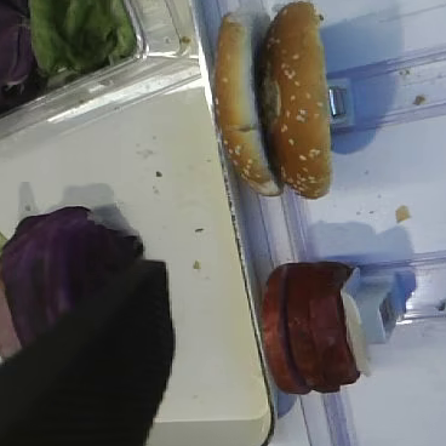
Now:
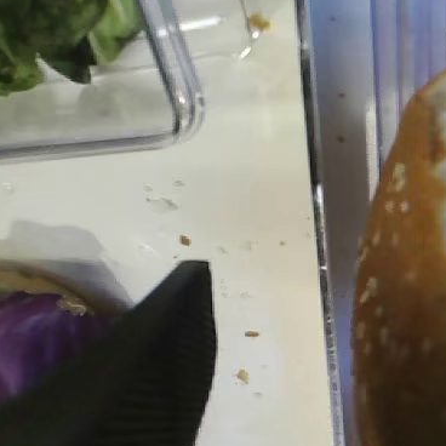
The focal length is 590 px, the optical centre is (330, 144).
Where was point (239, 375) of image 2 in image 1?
[194, 265]
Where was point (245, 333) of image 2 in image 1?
[195, 230]
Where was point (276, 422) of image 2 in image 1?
[219, 297]
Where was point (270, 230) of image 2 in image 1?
[202, 154]
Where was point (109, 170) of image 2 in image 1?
[118, 139]
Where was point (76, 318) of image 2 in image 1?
[97, 226]
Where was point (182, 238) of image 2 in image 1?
[157, 173]
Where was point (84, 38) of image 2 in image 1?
[106, 58]
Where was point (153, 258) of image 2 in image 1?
[141, 192]
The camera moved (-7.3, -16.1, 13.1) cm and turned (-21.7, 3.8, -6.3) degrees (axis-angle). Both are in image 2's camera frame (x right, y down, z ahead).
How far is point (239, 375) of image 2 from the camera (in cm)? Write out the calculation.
Match in image 1: (194, 265)
Lens distortion: small
With the camera's turn undone = (194, 265) rotated by (21.7, -3.8, 6.3) degrees = (152, 21)
Parallax in y = 21 - 375 = -354 px
Pixels from centre = 21 - 144 = -123 px
Depth = (focal length × move down - pixels from centre × move ahead) / parallax = (590 × (-16.1) - (-123) × 13.1) / (-354) = (-9499 - (-1611.3)) / (-354) = -7887.7 / (-354) = 22.3 cm
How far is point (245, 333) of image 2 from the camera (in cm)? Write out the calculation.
Match in image 1: (195, 230)
Lens distortion: small
With the camera's turn undone = (195, 230) rotated by (21.7, -3.8, 6.3) degrees = (153, -15)
Parallax in y = -15 - 333 = -348 px
Pixels from centre = -15 - 144 = -159 px
Depth = (focal length × move down - pixels from centre × move ahead) / parallax = (590 × (-16.1) - (-159) × 13.1) / (-348) = (-9499 - (-2082.9)) / (-348) = -7416.1 / (-348) = 21.3 cm
